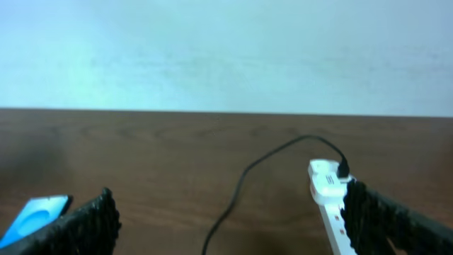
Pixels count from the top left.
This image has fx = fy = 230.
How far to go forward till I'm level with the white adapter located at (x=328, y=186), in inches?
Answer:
About 8.2 inches.
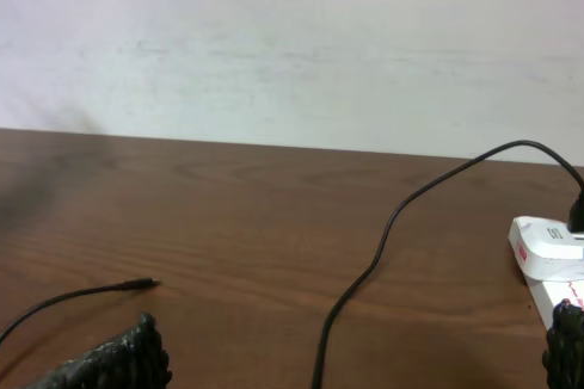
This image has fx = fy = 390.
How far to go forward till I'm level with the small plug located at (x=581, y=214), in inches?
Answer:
About 9.0 inches.
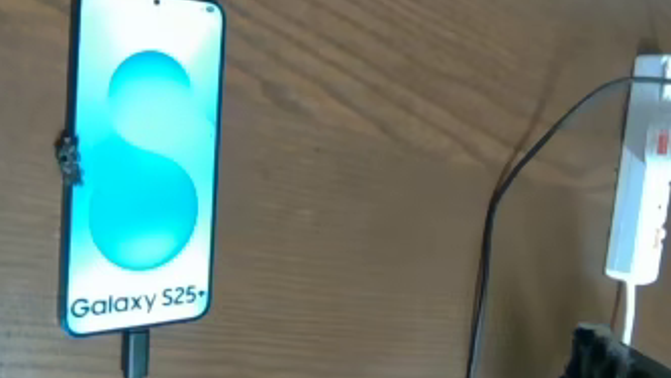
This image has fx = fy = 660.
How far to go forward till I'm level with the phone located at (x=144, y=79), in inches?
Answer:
About 8.3 inches.
